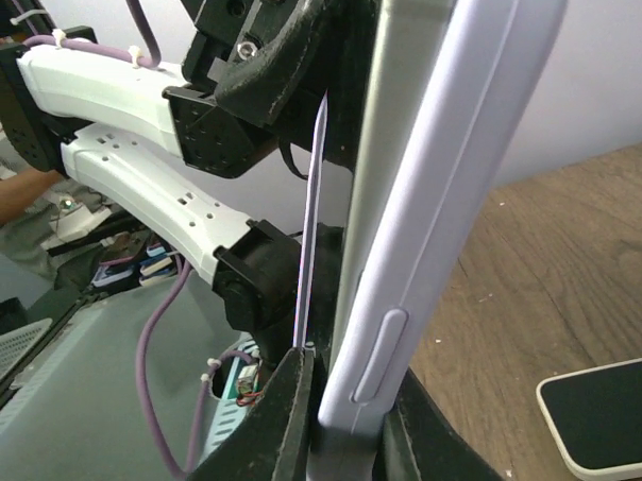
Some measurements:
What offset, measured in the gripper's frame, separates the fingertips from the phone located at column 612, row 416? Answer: Move 7.2 inches to the right, 6.4 inches down and 5.0 inches forward.
